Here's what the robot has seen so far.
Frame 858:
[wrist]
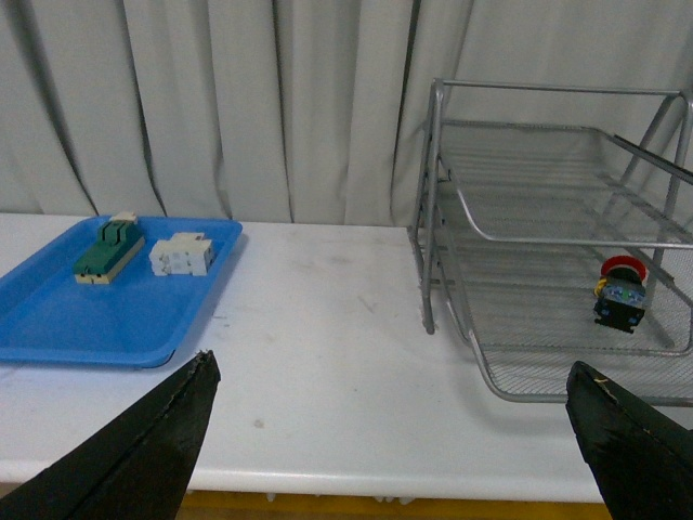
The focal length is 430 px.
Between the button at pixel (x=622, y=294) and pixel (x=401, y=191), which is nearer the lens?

The button at pixel (x=622, y=294)

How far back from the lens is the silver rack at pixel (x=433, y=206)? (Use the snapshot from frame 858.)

20.2 inches

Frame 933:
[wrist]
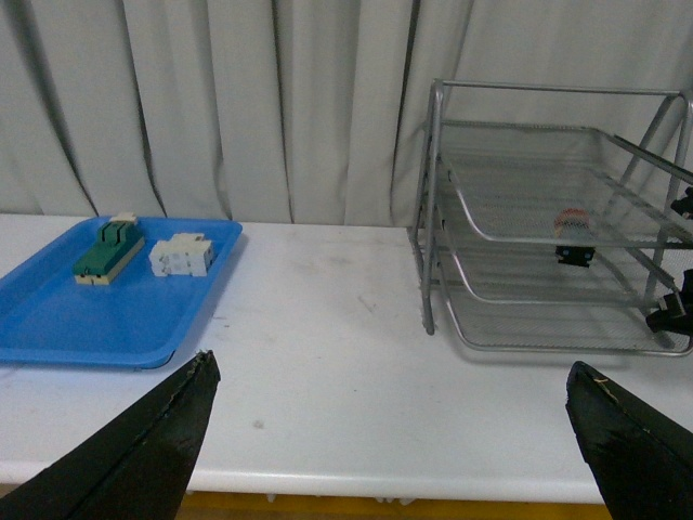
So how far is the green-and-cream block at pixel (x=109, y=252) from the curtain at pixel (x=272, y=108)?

12.3 inches

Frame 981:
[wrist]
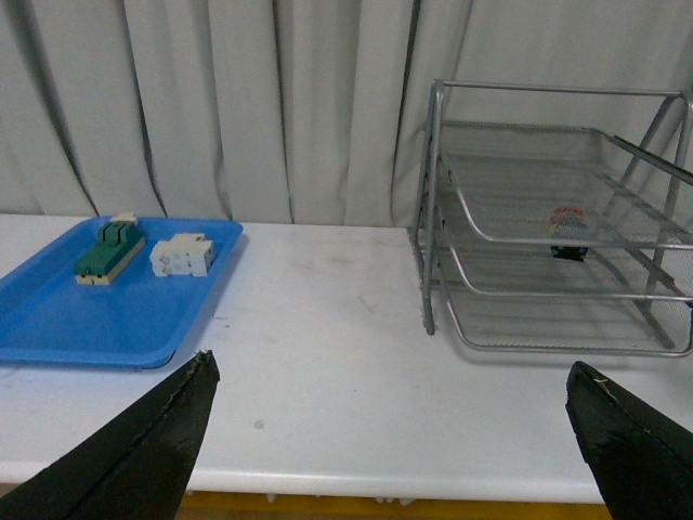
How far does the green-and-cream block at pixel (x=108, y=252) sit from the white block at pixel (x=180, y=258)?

4.2 inches

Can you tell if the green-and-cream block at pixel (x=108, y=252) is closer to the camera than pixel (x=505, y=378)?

No

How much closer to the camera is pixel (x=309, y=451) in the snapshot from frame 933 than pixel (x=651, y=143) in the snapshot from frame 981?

7.7 inches

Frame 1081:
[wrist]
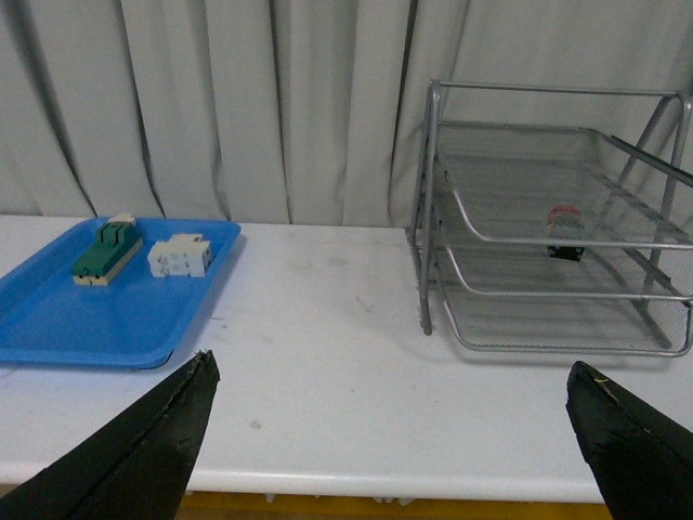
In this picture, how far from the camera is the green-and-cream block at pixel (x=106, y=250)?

24.4 inches

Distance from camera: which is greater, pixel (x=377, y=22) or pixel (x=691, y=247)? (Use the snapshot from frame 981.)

Pixel (x=377, y=22)

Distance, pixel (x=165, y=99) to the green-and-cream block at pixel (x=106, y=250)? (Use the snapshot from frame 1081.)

9.3 inches

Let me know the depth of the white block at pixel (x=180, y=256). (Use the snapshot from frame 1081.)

23.8 inches

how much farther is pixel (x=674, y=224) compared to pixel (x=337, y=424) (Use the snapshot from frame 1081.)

3.3 inches

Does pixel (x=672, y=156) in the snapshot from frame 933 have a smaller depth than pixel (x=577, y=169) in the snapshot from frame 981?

Yes

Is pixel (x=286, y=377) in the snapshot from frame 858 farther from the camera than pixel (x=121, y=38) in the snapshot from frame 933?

No

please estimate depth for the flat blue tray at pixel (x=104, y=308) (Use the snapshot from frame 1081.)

21.4 inches

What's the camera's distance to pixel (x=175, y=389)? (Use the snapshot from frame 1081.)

3.3 inches

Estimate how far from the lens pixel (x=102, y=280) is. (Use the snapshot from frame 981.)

22.9 inches

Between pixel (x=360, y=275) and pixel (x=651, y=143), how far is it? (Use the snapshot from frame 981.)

16.8 inches

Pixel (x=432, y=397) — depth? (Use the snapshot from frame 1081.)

16.9 inches

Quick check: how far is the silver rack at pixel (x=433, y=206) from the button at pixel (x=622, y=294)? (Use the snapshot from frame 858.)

8.4 inches

